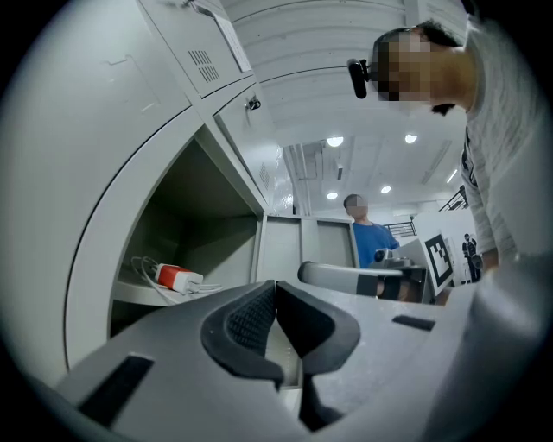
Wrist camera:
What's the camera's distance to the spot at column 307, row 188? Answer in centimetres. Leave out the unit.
494.7

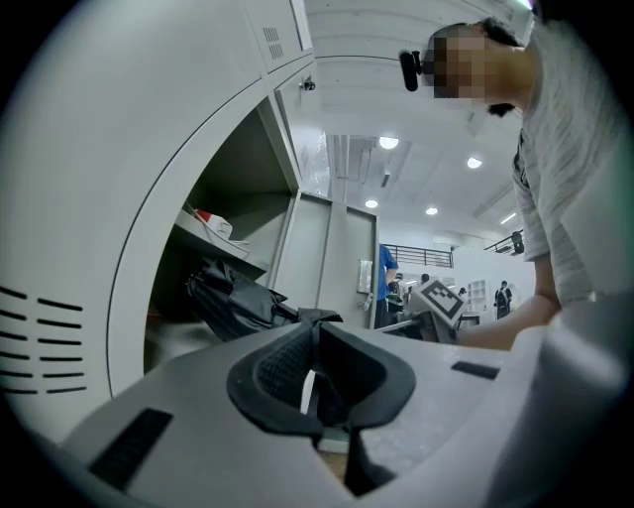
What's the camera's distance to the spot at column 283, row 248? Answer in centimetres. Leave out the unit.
35.7

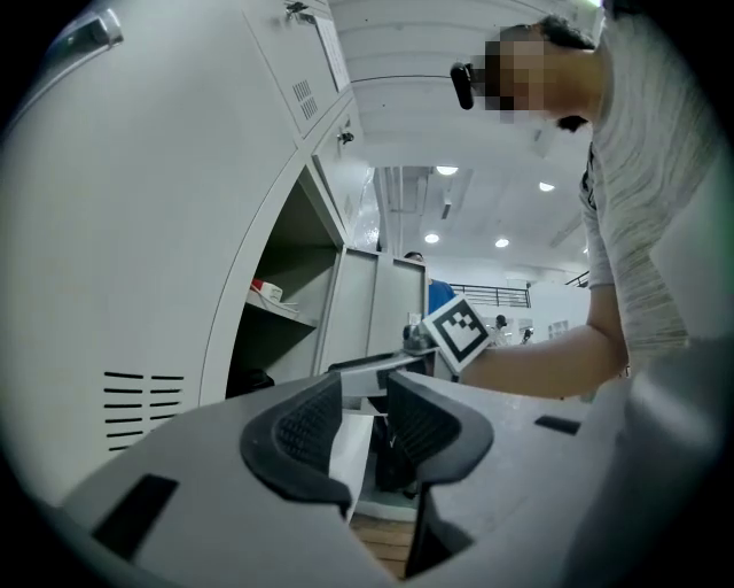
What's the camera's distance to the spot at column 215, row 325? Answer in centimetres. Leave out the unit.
12.8

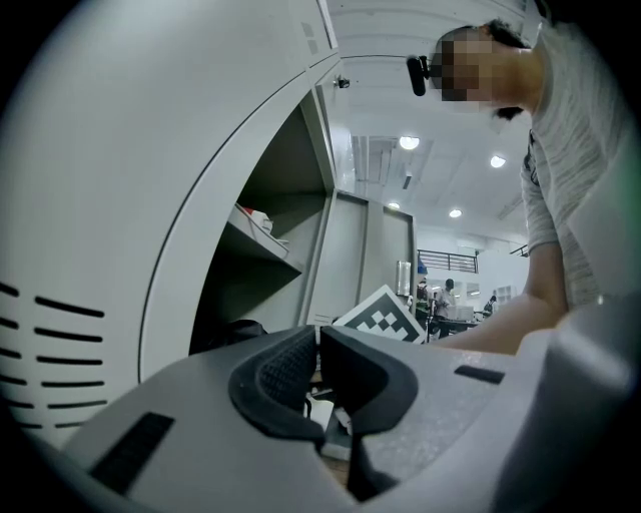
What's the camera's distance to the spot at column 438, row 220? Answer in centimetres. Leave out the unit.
493.8

